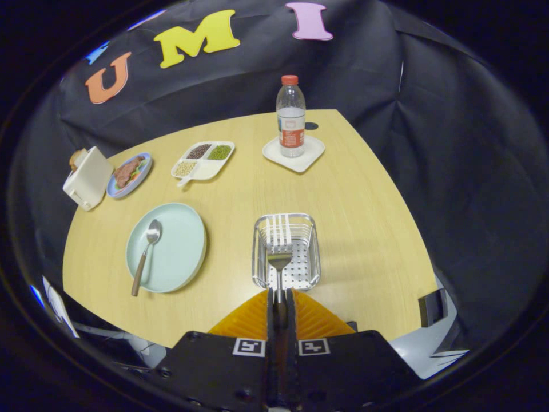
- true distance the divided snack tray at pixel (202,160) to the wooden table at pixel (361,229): 43 centimeters
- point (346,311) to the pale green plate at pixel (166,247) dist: 35 centimeters
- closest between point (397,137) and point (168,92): Point (168,92)
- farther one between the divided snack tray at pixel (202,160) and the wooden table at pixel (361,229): The divided snack tray
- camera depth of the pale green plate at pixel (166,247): 32 centimeters
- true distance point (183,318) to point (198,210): 25 centimeters
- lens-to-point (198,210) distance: 37 centimeters
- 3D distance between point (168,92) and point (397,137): 111 centimeters
